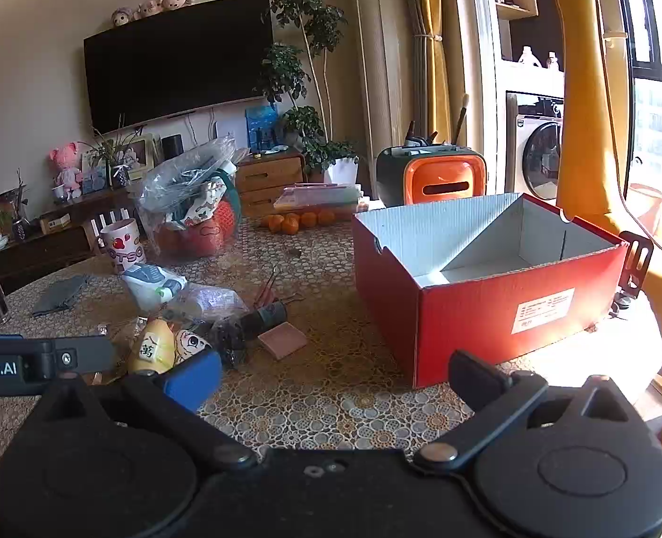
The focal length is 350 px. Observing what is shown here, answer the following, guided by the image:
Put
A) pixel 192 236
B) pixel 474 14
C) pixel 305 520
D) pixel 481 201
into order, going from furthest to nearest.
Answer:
pixel 474 14, pixel 192 236, pixel 481 201, pixel 305 520

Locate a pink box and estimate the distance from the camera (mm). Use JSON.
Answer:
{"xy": [283, 340], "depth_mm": 390}

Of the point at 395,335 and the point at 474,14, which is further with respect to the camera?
the point at 474,14

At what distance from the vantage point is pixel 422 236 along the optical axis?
47.6cm

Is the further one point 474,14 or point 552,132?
point 552,132

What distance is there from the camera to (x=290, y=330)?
0.402 metres

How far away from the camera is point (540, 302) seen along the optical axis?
0.954ft

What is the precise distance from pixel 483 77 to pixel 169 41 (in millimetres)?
1770

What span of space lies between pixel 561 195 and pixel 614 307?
1.519 ft

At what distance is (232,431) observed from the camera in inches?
11.20

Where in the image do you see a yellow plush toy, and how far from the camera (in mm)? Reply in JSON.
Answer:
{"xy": [153, 346], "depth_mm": 312}

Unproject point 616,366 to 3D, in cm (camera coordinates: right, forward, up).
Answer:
(31.1, 27.8, -10.7)

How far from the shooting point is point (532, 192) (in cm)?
179.7

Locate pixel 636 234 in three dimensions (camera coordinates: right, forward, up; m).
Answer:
(0.397, 0.327, 0.045)

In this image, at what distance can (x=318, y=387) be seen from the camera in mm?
330

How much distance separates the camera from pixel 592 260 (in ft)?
0.931

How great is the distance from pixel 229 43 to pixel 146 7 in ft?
2.104

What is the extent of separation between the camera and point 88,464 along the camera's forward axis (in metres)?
0.044

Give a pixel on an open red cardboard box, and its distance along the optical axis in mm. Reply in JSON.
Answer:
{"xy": [486, 306], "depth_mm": 278}

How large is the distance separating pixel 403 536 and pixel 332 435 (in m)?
0.259
